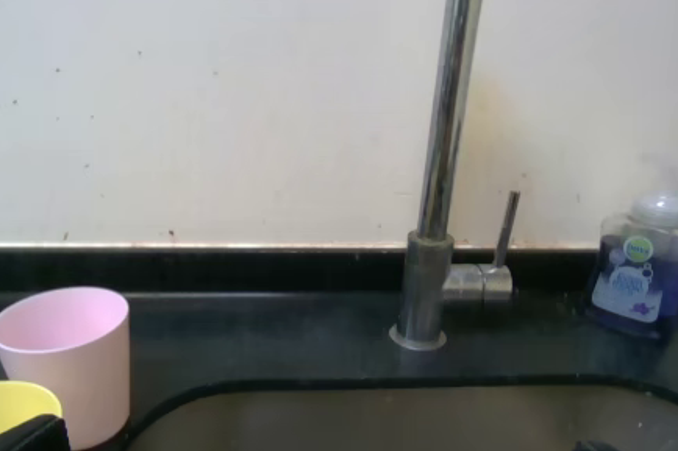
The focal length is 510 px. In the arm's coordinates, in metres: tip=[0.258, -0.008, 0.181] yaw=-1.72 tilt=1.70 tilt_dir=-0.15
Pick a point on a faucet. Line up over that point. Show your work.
Faucet: pixel (439, 163)
Spot straight below the gripper: below the image
Offset right in the image ≈ 0.061 m
Offset up in the image ≈ 0.263 m
Image right, in the arm's axes = (cos(yaw), sin(yaw)) = (cos(-1.72), sin(-1.72)) = (-0.149, -0.989)
Image up, in the arm's axes = (-sin(yaw), cos(yaw)) = (0.989, -0.149)
Move = offset right × image right + offset up × image up = 0.061 × (-0.149, -0.989) + 0.263 × (0.989, -0.149) = (0.251, -0.100) m
Target = tip + move = (0.258, -0.008) + (0.251, -0.100) = (0.509, -0.108) m
Distance to move = √(0.251² + (-0.100)²) = 0.270 m
Lined up before moving (within 0.02 m)? 0.270 ≥ 0.02, so no
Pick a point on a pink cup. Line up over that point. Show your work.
Pink cup: pixel (63, 361)
Spot straight below the gripper: below the image
Offset right in the image ≈ -0.140 m
Offset up in the image ≈ 0.126 m
Image right, in the arm's axes = (cos(yaw), sin(yaw)) = (cos(-1.72), sin(-1.72)) = (-0.149, -0.989)
Image up, in the arm's axes = (-sin(yaw), cos(yaw)) = (0.989, -0.149)
Move = offset right × image right + offset up × image up = -0.140 × (-0.149, -0.989) + 0.126 × (0.989, -0.149) = (0.145, 0.120) m
Target = tip + move = (0.258, -0.008) + (0.145, 0.120) = (0.403, 0.112) m
Distance to move = √(0.145² + 0.120²) = 0.188 m
Lined up before moving (within 0.02 m)? 0.188 ≥ 0.02, so no
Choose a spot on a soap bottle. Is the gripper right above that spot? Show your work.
Soap bottle: pixel (645, 267)
Spot straight below the gripper: below the image
Offset right in the image ≈ 0.227 m
Offset up in the image ≈ 0.290 m
Image right, in the arm's axes = (cos(yaw), sin(yaw)) = (cos(-1.72), sin(-1.72)) = (-0.149, -0.989)
Image up, in the arm's axes = (-sin(yaw), cos(yaw)) = (0.989, -0.149)
Move = offset right × image right + offset up × image up = 0.227 × (-0.149, -0.989) + 0.290 × (0.989, -0.149) = (0.253, -0.268) m
Target = tip + move = (0.258, -0.008) + (0.253, -0.268) = (0.511, -0.276) m
Distance to move = √(0.253² + (-0.268)²) = 0.369 m
Lined up (within 0.02 m)? 0.369 ≥ 0.02, so no
